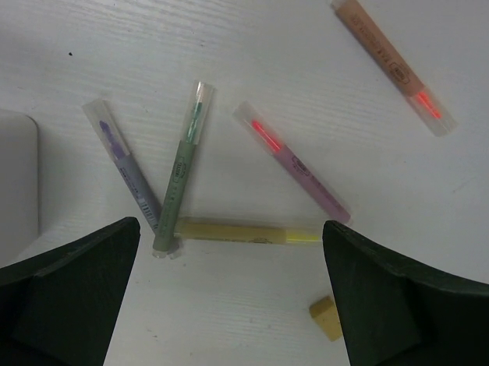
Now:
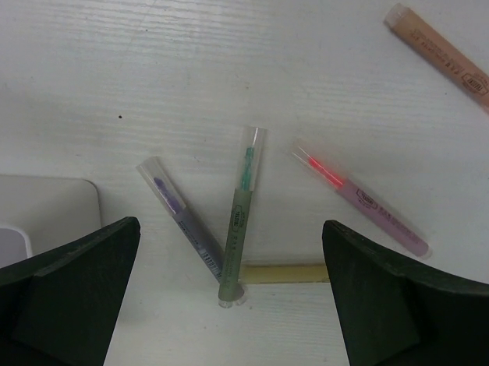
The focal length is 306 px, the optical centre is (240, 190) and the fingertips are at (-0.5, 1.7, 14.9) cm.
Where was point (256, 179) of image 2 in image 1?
[201, 134]
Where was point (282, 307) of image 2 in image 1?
[215, 265]
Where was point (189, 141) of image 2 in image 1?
[139, 89]
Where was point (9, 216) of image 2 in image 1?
out of view
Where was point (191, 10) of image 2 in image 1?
out of view
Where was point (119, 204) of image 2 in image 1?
[59, 144]
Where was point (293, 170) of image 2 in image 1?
[236, 130]
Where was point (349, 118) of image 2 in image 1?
[291, 89]
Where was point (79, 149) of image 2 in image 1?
[23, 82]
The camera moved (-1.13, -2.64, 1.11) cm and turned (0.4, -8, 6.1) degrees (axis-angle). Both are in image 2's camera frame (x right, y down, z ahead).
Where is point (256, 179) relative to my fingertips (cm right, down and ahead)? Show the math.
In image 1: (201, 134)
Lens distortion: small
Corrected for the turn = (201, 134) rotated by (-0.4, 8, -6.1) degrees = (238, 139)
Shift in y = 139 - 179 = -40 px
Pixels from centre = 139 - 190 = -51 px
Depth = (focal length × move down - pixels from centre × move ahead) / shift = (306 × (-2.64) - (-51) × 1.11) / (-40) = (-807.84 - (-56.61)) / (-40) = -751.23 / (-40) = 18.8 cm
Right of the camera = (x - centre x) × depth / focal length = (256 - 240) × 18.8 / 306 = 1.0 cm
Down from the camera = (y - centre y) × depth / focal length = (179 - 190) × 18.8 / 306 = -0.7 cm
Offset = (right, down, depth) - fingertips = (1.0, -0.7, 18.8) - (-0.5, 1.7, 14.9) = (1.5, -2.4, 3.9) cm
If I closed now, would that point be between the fingertips? no
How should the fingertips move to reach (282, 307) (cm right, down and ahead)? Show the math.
In image 1: (215, 265)
Lens distortion: small
Corrected for the turn = (215, 265) rotated by (-0.4, 8, -6.1) degrees = (266, 267)
Shift in y = 267 - 307 = -40 px
Pixels from centre = 267 - 190 = 77 px
Depth = (focal length × move down - pixels from centre × move ahead) / shift = (306 × (-2.64) - 77 × 1.11) / (-40) = (-807.84 - 85.47) / (-40) = -893.31 / (-40) = 22.3 cm
Right of the camera = (x - centre x) × depth / focal length = (282 - 240) × 22.3 / 306 = 3.1 cm
Down from the camera = (y - centre y) × depth / focal length = (307 - 190) × 22.3 / 306 = 8.5 cm
Offset = (right, down, depth) - fingertips = (3.1, 8.5, 22.3) - (-0.5, 1.7, 14.9) = (3.6, 6.8, 7.4) cm
If I closed now, would that point be between the fingertips? no
